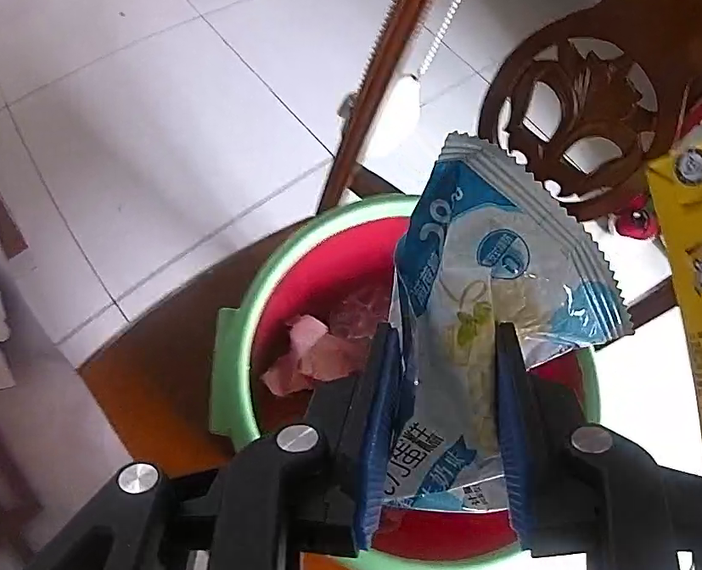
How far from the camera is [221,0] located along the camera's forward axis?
4.320ft

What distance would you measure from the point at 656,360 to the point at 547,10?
1387 millimetres

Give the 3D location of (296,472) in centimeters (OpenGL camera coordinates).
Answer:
(-0.9, -3.0, -7.9)

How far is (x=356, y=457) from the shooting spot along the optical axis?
81 millimetres

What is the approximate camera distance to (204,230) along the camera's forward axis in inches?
40.95

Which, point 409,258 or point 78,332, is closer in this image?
point 409,258

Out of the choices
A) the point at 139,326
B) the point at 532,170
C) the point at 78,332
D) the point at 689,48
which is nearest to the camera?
the point at 689,48

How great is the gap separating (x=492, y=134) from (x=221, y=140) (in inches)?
32.72

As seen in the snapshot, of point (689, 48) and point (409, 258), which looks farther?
point (689, 48)

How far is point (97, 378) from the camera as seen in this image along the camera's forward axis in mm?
471

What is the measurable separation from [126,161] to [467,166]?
3.599 ft

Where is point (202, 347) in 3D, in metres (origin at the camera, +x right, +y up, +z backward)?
(-0.151, -0.065, -0.511)

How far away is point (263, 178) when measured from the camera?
44.08 inches

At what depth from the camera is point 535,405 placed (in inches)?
3.46

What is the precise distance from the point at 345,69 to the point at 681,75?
1.116 m

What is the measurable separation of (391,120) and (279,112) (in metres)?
0.707

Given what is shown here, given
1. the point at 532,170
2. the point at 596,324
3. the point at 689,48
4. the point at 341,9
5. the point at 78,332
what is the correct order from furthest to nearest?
the point at 341,9 → the point at 78,332 → the point at 532,170 → the point at 689,48 → the point at 596,324

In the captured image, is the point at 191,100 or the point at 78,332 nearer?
the point at 78,332

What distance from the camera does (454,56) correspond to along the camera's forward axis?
1.447 metres

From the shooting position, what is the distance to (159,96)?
113.6 cm

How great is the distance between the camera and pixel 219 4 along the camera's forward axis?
4.290ft

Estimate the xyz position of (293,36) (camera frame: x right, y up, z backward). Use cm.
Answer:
(-18.0, 67.4, -132.0)

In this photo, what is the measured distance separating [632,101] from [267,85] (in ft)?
3.410
